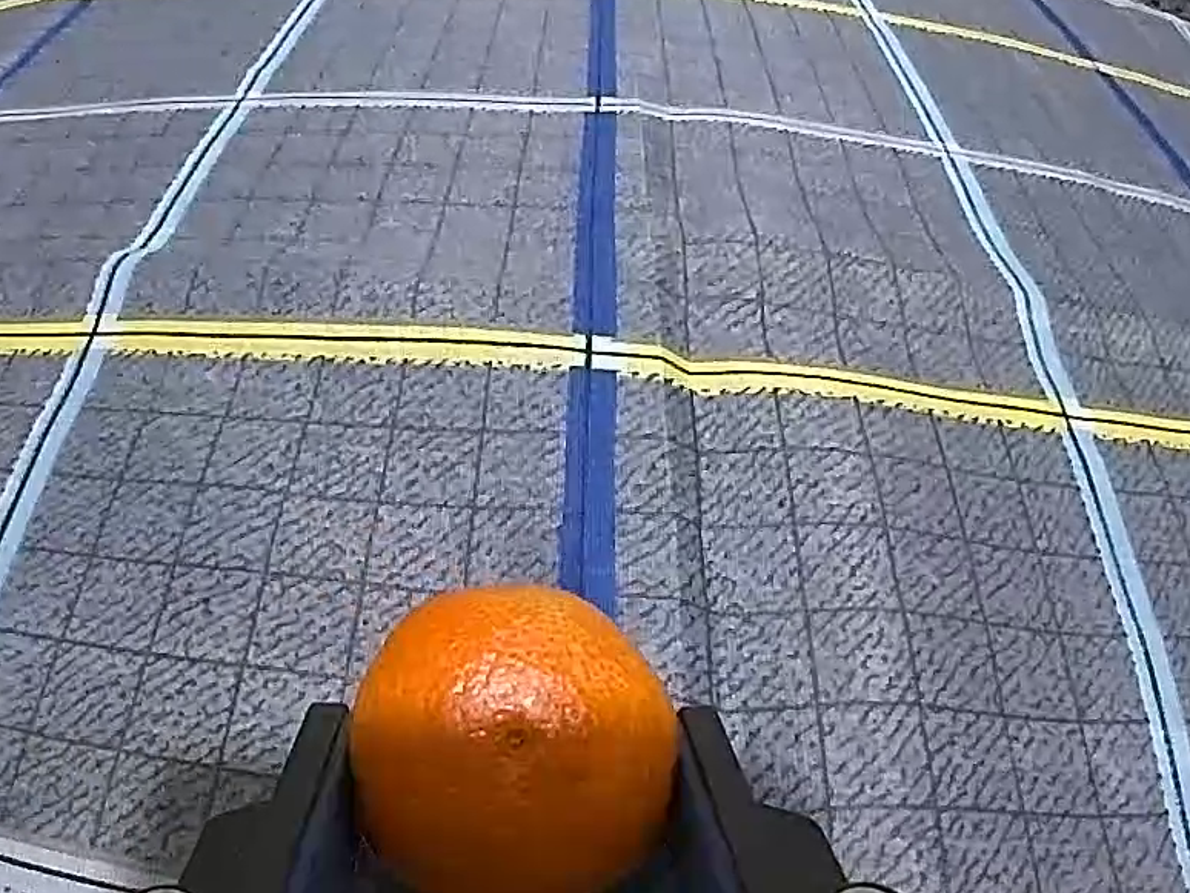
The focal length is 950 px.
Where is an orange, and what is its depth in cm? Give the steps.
Location: (512, 738)
Endpoints: (349, 752), (674, 752)
Apparent size = 674 − 349 = 325 px
True size ≈ 3.6 cm
Depth = focal length × true size / apparent size = 950 × 3.6 / 325 = 10.5 cm
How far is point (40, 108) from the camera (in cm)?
25.8
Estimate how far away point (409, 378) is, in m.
0.176
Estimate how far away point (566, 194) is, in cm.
21.7
